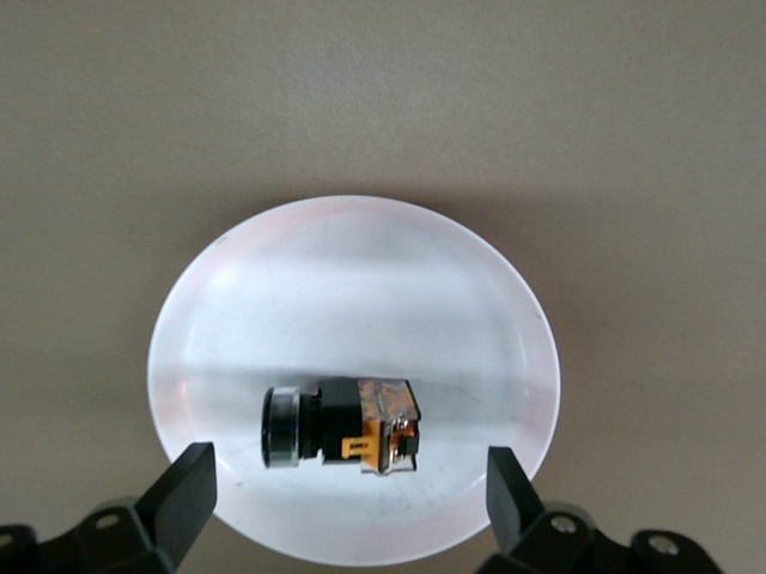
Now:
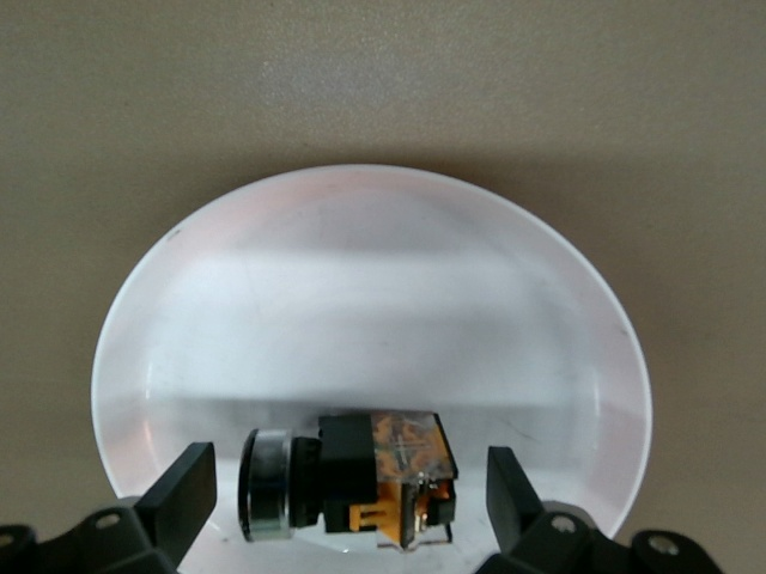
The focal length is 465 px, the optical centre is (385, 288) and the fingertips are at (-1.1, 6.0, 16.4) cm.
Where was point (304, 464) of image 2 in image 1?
[309, 410]
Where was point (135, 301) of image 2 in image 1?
[186, 290]
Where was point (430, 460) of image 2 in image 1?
[401, 409]
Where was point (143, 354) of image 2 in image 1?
[184, 332]
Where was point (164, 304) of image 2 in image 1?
[204, 294]
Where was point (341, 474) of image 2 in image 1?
[336, 416]
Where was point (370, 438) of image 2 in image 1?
[357, 394]
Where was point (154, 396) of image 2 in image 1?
[191, 364]
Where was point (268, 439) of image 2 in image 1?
[282, 393]
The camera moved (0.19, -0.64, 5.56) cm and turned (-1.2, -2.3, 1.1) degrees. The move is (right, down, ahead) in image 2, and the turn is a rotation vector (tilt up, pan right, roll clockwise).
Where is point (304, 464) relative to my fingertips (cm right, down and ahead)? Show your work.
Same point in image 1: (309, 410)
Lens distortion: small
Corrected for the turn = (309, 410) rotated by (1.2, 2.3, -1.1) degrees = (331, 400)
Disparity in y = 400 - 464 = -64 px
Pixels from centre = 400 - 288 = 112 px
Depth = (focal length · move down - pixels from centre · move ahead) / disparity = (465 · (-0.64) - 112 · 5.56) / (-64) = (-297.6 - 622.72) / (-64) = -920.32 / (-64) = 14.4 cm
Right of the camera = (x - centre x) · depth / focal length = (304 - 385) · 14.4 / 465 = -2.5 cm
Down from the camera = (y - centre y) · depth / focal length = (464 - 288) · 14.4 / 465 = 5.5 cm
From the fingertips = (right, down, depth) - fingertips = (-2.5, 5.5, 14.4) - (-1.1, 6.0, 16.4) = (-1.4, -0.5, -2.0) cm
Is that point where the fingertips would close? yes
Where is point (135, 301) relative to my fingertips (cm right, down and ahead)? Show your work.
Same point in image 1: (186, 290)
Lens distortion: small
Corrected for the turn = (186, 290) rotated by (1.2, 2.3, -1.1) degrees = (208, 284)
Disparity in x = 208 - 135 = 73 px
Pixels from centre = 208 - 385 = -177 px
Depth = (focal length · move right - pixels from centre · move ahead) / disparity = (465 · 0.19 - (-177) · 5.56) / 73 = (88.35 - (-984.12)) / 73 = 1072.47 / 73 = 14.7 cm
Right of the camera = (x - centre x) · depth / focal length = (135 - 385) · 14.7 / 465 = -7.9 cm
Down from the camera = (y - centre y) · depth / focal length = (301 - 288) · 14.7 / 465 = 0.4 cm
From the fingertips = (right, down, depth) - fingertips = (-7.9, 0.4, 14.7) - (-1.1, 6.0, 16.4) = (-6.8, -5.6, -1.7) cm
Is that point where the fingertips would close? no
